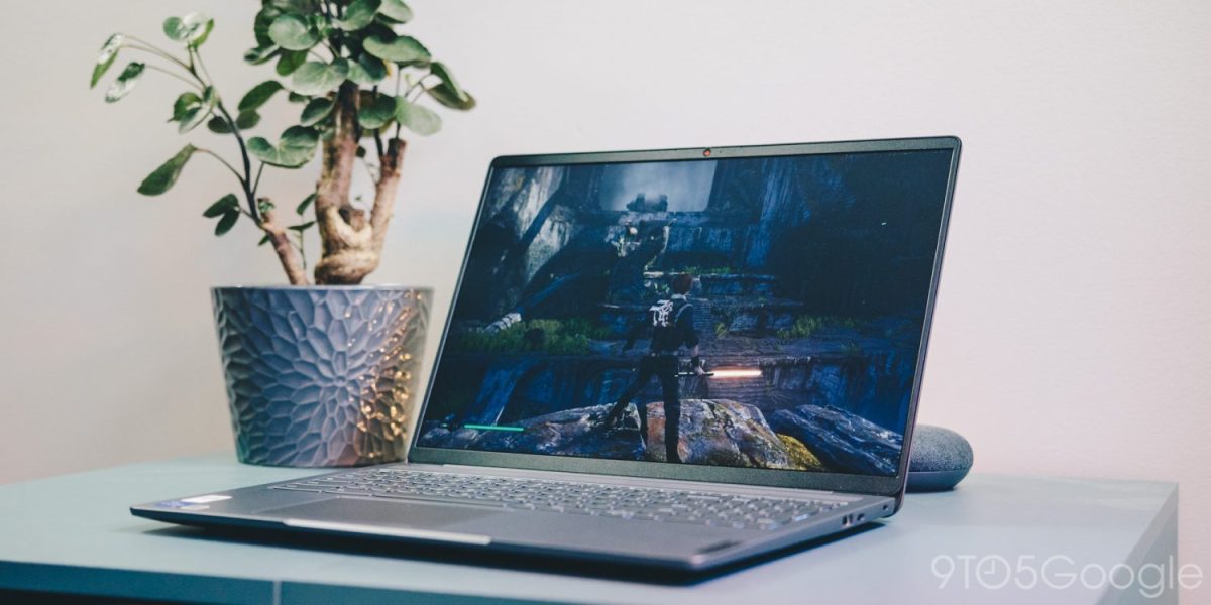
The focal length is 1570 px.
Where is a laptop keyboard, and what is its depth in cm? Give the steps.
Location: (573, 497)
Edge pixels: (272, 488), (840, 507)
Apparent span = √((840 - 272)² + (507 - 488)²) = 568 px
True span ≈ 25.4 cm
Distance = focal length × true span / apparent span = 1570 × 25.4 / 568 = 70.2 cm
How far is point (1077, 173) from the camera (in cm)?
87.7
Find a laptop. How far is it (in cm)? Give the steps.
Location: (658, 361)
Edge pixels: (137, 512), (943, 240)
Apparent span = √((943 - 137)² + (512 - 240)²) = 851 px
True span ≈ 42.7 cm
Distance = focal length × true span / apparent span = 1570 × 42.7 / 851 = 78.8 cm
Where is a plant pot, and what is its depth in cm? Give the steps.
Location: (320, 370)
Edge pixels: (225, 377), (419, 365)
Apparent span = √((419 - 225)² + (377 - 365)²) = 194 px
True span ≈ 11.0 cm
Distance = focal length × true span / apparent span = 1570 × 11.0 / 194 = 89.0 cm
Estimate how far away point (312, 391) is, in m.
0.884
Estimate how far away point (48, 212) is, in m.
1.128
